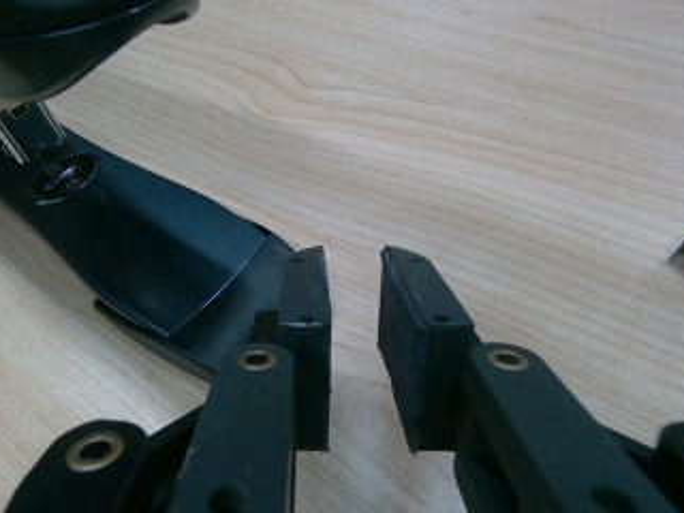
farther from viewpoint point (182, 73) vs point (469, 360): point (182, 73)
distance camera to point (473, 396) (inches): 2.5
point (99, 231) depth (from camera) (inches): 5.8
measured depth of point (674, 71) (inches): 8.2
nearer of point (184, 127) and point (638, 197): point (638, 197)
dist point (469, 360) to point (182, 73) (inches): 8.7
